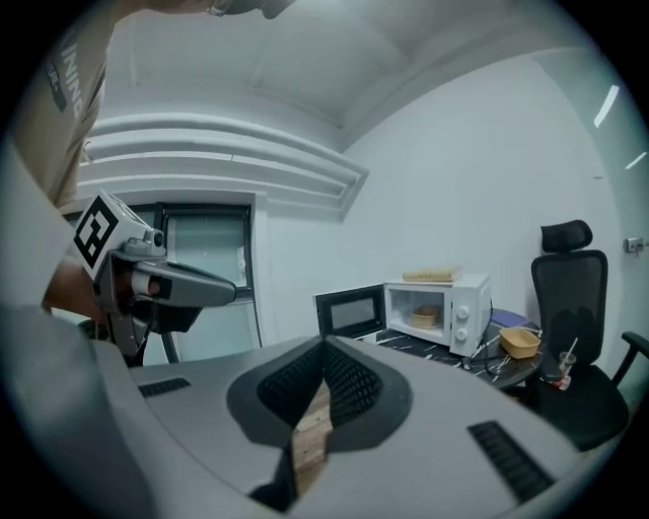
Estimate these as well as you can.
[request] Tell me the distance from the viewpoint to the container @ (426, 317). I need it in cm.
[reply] 57 centimetres
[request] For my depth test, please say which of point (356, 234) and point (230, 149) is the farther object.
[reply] Point (356, 234)
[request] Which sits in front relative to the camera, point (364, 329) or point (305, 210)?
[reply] Point (364, 329)
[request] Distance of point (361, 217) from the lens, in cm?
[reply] 161 centimetres
